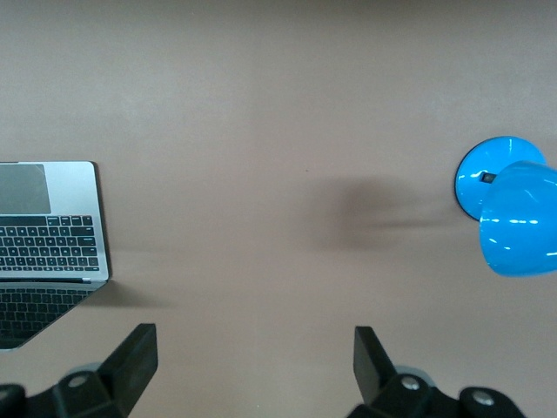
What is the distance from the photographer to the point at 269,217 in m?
0.569

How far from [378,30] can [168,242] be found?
1.573 feet

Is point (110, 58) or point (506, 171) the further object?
point (110, 58)

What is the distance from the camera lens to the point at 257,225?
573 mm

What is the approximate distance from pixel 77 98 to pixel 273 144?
1.065 feet

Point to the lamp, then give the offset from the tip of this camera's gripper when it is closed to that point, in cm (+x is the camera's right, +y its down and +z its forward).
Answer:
[509, 213], offset (22.6, -5.7, 15.0)

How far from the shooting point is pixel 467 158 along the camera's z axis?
533mm

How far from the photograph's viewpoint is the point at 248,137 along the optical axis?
1.777 ft

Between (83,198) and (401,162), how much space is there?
530 mm

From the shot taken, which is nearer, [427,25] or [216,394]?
[427,25]

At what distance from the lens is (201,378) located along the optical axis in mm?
642

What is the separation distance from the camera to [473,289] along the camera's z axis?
1.921 ft

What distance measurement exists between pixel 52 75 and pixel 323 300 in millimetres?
582

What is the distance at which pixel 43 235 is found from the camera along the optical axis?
1.906ft

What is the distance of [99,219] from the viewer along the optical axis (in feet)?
1.873

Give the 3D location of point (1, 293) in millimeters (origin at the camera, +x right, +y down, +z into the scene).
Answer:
(-464, 139, 555)

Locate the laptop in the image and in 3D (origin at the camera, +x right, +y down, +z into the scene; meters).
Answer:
[52, 226], at (-0.394, 0.028, 0.577)

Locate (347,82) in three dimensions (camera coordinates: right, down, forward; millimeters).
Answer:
(104, -198, 519)

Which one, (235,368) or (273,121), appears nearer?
(273,121)
